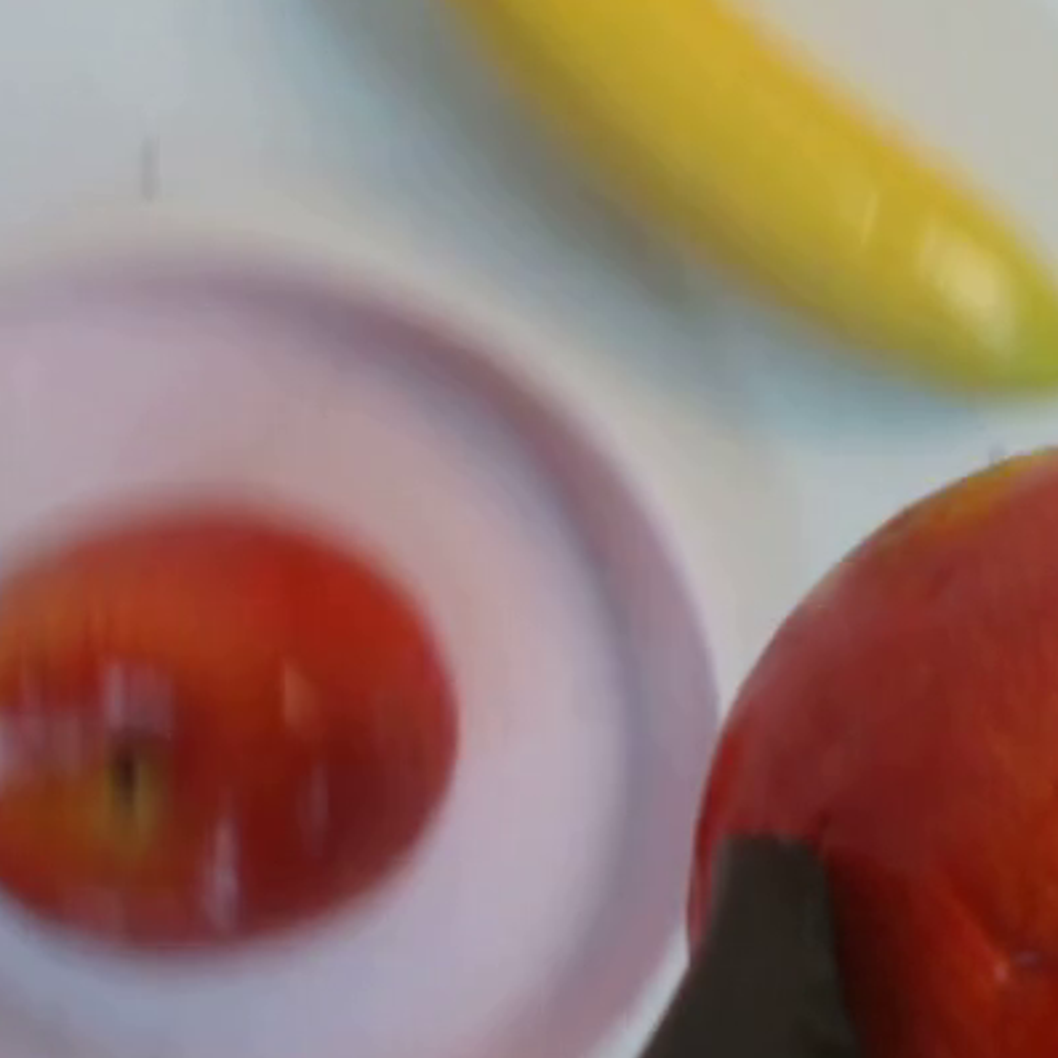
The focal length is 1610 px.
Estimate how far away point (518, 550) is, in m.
0.294
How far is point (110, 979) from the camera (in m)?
0.306
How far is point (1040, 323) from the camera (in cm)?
26.6
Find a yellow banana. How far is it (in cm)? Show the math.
Pixel: (712, 126)
Endpoints: (703, 245), (830, 87)
Size in the image = √((830 − 703)² + (245 − 87)²) = 203 px
True size ≈ 3.3 cm
Distance = focal length × true size ÷ size in the image = 1610 × 3.3 ÷ 203 = 26.2 cm
